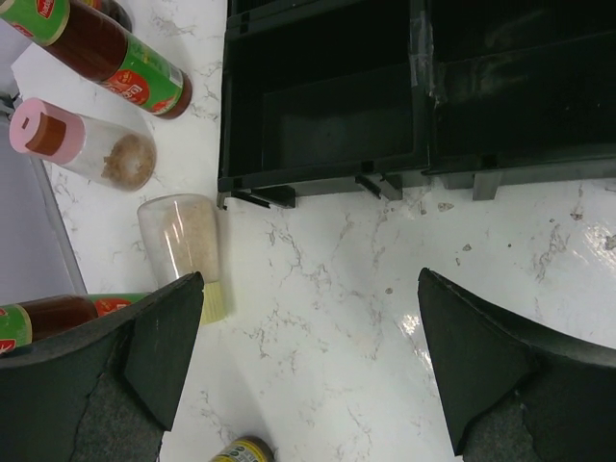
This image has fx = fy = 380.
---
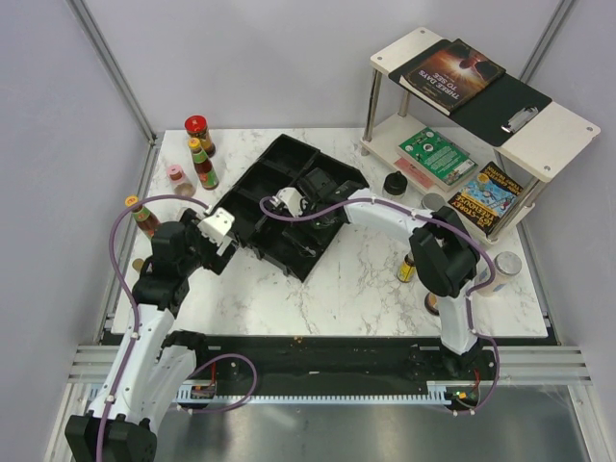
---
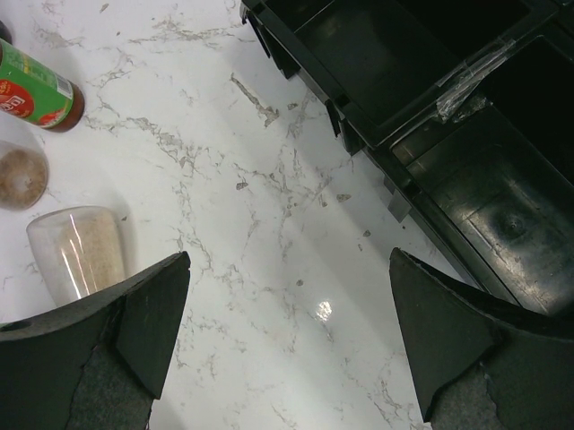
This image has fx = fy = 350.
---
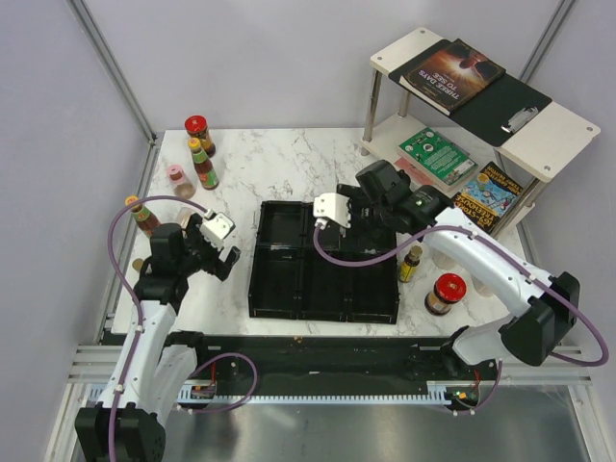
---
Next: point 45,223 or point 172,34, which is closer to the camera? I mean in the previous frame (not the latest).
Point 45,223
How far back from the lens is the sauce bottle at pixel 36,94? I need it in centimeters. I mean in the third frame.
29.5 centimetres
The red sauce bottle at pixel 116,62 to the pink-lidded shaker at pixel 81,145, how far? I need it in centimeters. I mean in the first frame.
7.5 centimetres
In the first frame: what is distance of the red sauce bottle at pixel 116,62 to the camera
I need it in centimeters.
30.2 centimetres
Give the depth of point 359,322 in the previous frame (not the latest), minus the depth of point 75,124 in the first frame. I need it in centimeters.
-5.5 centimetres
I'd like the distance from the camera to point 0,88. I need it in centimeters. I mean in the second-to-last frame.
27.2 centimetres
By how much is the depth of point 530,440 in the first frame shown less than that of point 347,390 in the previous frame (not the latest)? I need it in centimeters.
18.2 centimetres
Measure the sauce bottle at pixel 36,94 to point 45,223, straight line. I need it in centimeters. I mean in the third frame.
11.6 centimetres
